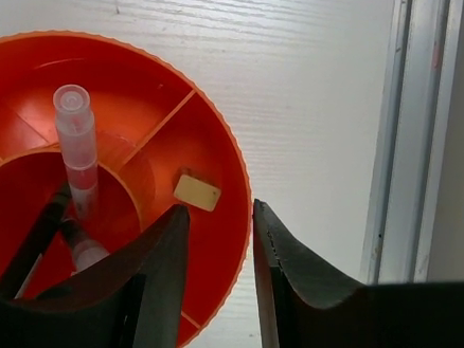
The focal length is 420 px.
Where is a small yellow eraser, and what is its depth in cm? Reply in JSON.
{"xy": [192, 191], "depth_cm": 21.7}
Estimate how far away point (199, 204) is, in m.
0.215
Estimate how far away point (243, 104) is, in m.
0.269
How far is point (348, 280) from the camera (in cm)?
8.1
